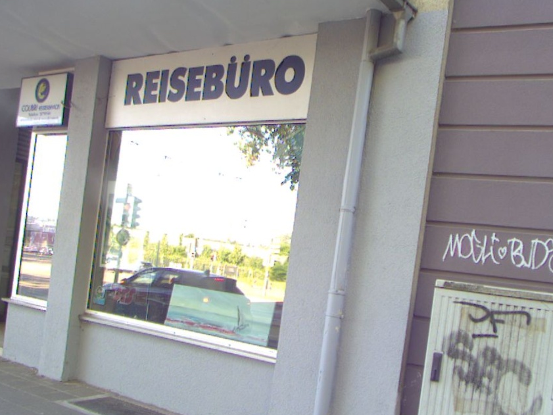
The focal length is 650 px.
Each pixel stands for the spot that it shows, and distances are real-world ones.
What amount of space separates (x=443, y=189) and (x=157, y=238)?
536cm

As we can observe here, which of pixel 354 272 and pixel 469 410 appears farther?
pixel 354 272

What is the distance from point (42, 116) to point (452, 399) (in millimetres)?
5251

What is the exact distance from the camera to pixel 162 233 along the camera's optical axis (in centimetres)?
902

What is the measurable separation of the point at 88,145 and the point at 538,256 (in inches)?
173

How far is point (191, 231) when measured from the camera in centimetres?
1040

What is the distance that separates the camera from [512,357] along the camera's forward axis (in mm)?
3689

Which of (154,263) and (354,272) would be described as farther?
(154,263)

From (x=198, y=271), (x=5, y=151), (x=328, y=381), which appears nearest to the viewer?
(x=328, y=381)

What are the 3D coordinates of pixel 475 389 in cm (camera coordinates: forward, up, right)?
(374, -103, 118)

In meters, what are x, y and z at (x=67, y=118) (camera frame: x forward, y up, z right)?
(6.89, 0.87, -2.17)

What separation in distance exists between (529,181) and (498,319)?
910 millimetres

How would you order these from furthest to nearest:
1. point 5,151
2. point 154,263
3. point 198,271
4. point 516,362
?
1. point 198,271
2. point 5,151
3. point 154,263
4. point 516,362

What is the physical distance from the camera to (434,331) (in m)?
4.19

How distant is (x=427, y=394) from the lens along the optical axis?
3867mm

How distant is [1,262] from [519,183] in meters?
7.65

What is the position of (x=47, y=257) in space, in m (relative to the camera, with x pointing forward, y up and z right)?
(7.06, -0.53, -2.49)

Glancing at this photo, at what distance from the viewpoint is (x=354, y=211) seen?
14.8 ft

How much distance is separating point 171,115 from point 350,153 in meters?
2.09

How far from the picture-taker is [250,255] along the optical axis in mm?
9840

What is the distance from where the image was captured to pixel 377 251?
4.47 m

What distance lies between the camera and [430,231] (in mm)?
4365

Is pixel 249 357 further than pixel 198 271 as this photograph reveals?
No
